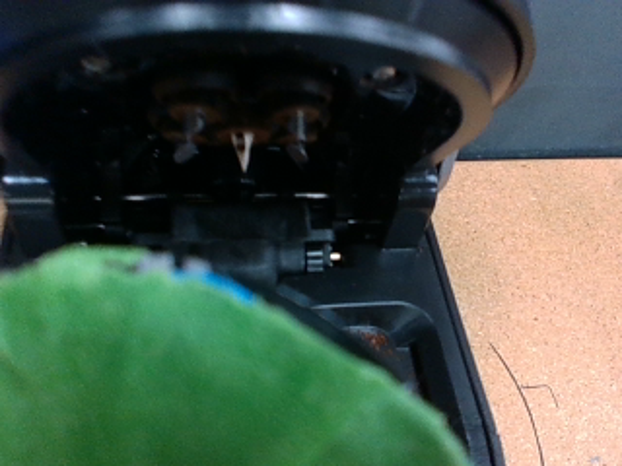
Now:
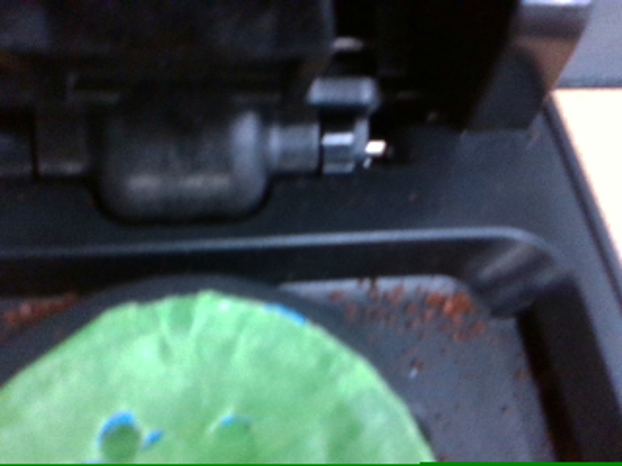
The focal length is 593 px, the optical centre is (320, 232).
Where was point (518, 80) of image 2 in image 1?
[407, 226]
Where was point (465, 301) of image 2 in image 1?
[382, 339]
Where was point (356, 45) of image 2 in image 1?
[324, 196]
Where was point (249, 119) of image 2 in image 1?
[270, 249]
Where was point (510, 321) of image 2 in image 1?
[405, 348]
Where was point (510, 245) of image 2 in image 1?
[404, 310]
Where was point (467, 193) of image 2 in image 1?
[383, 282]
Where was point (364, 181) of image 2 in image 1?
[329, 276]
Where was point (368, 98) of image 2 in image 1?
[330, 237]
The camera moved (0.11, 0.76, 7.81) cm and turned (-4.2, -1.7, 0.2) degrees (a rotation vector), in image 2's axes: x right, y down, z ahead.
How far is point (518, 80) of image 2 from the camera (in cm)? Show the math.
In image 1: (407, 226)
Lens distortion: small
Corrected for the turn = (407, 226) rotated by (4.2, 1.7, -0.2) degrees = (425, 182)
Parallax in y = 182 − 80 = 102 px
Pixels from centre = 182 − 232 = -50 px
Depth = (focal length × move down − pixels from centre × move ahead) / parallax = (593 × 0.76 − (-50) × 7.81) / 102 = (450.68 − (-390.5)) / 102 = 841.18 / 102 = 8.2 cm
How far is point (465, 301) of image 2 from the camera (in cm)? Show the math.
In image 1: (382, 339)
Lens distortion: small
Corrected for the turn = (382, 339) rotated by (4.2, 1.7, -0.2) degrees = (399, 295)
Parallax in x = 399 − 465 = -66 px
Pixels from centre = 399 − 320 = 79 px
Depth = (focal length × move right − pixels from centre × move ahead) / parallax = (593 × 0.11 − 79 × 7.81) / (-66) = (65.23 − 616.99) / (-66) = -551.76 / (-66) = 8.4 cm
